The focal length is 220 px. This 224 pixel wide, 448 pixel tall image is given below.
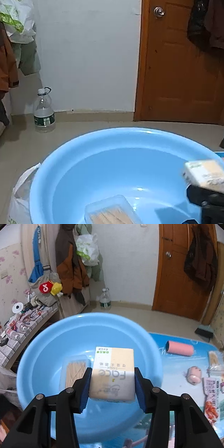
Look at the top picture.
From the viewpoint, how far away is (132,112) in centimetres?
176.8

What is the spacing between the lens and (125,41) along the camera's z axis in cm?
152.1

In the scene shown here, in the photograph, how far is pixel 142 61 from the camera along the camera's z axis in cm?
158.3

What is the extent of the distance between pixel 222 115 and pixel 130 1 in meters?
1.26

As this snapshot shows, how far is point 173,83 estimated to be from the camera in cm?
167.7

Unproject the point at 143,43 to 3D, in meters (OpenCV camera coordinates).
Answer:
(0.235, -0.509, 1.525)

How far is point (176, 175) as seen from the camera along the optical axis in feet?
1.03

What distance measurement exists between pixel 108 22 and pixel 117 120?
77.3 cm

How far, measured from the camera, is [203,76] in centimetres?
166.7

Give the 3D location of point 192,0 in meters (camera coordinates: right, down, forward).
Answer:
(0.611, -0.864, 1.410)

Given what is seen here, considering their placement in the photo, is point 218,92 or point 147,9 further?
point 218,92

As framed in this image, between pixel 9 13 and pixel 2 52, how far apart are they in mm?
203

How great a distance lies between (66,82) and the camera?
5.267ft

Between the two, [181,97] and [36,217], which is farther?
[181,97]

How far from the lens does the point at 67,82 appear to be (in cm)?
160.5

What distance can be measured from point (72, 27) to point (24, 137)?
86.7 cm

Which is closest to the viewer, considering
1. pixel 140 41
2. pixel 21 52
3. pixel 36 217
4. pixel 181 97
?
pixel 36 217

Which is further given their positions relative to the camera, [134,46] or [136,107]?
[136,107]

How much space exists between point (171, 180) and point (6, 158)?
122.1 cm

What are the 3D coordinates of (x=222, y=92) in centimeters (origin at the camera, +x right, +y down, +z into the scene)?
(97.0, -21.1, 174.6)

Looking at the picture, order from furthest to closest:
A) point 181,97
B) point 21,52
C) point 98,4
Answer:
point 181,97
point 98,4
point 21,52

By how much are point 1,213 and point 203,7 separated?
1753 mm

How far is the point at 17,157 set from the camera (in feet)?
4.17
